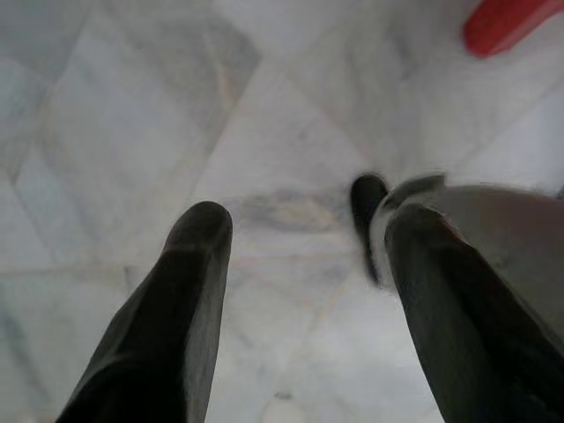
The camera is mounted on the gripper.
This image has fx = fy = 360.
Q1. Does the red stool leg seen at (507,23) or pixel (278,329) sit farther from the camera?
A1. That's pixel (278,329).

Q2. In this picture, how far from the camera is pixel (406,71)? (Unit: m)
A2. That's 0.591 metres.

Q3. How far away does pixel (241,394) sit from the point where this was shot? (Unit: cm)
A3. Pixel (241,394) sits about 68.4 centimetres away.

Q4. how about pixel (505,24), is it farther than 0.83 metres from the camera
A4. No.

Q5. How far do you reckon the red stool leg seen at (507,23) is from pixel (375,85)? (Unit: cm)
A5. Looks like 19.4 centimetres.

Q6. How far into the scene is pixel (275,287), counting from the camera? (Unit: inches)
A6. Roughly 25.7 inches.

